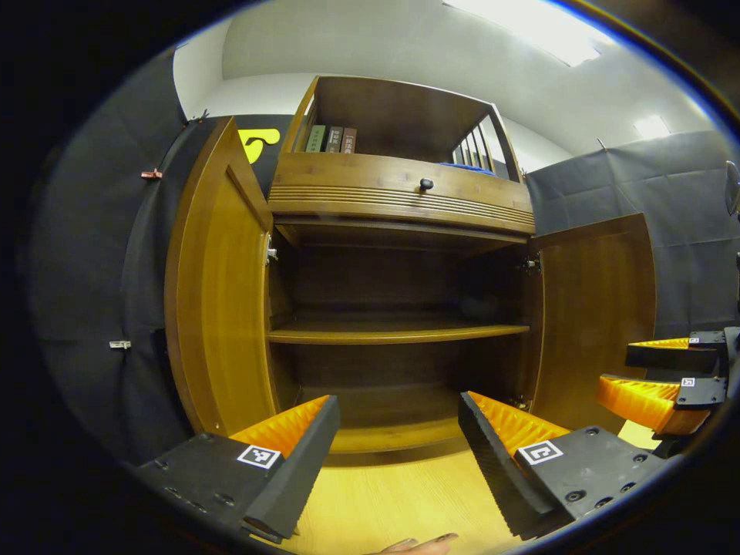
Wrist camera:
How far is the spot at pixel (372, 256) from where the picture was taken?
~77.6 cm
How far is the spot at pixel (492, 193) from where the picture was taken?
~47.4 cm
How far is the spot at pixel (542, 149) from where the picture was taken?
~173.5 cm
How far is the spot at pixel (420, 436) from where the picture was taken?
~46.6 cm
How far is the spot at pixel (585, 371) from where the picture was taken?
~32.7 cm
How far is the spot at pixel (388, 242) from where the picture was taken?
~62.6 cm
